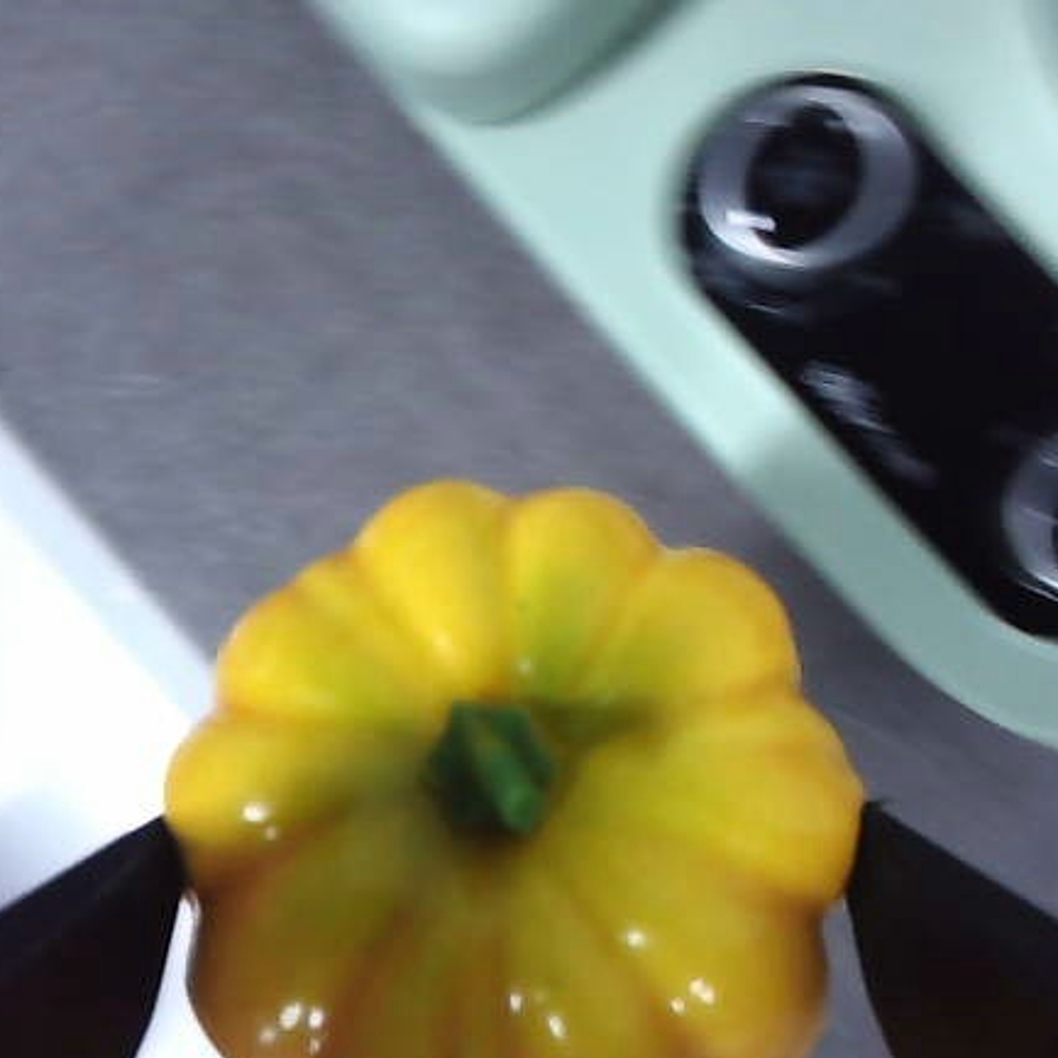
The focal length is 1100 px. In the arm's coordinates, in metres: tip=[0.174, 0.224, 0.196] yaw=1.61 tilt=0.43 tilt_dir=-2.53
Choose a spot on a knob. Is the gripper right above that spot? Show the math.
Knob: at (809, 169)
Where the gripper would land: (519, 847)
Error right in the picture ≈ 0.032 m
Error up in the picture ≈ 0.105 m
Picture right, in the arm's axes = (cos(yaw), sin(yaw)) = (cos(1.61), sin(1.61)) = (-0.039, 0.999)
Picture up, in the arm's axes = (-sin(yaw), cos(yaw)) = (-0.999, -0.039)
Move = error right × picture right + error up × picture up = 0.032 × (-0.039, 0.999) + 0.105 × (-0.999, -0.039) = (-0.106, 0.028) m
Goal = tip + move = (0.174, 0.224) + (-0.106, 0.028) = (0.068, 0.252) m
Length of the move = √((-0.106)² + 0.028²) = 0.110 m
Lined up (within 0.02 m)? 0.110 ≥ 0.02, so no
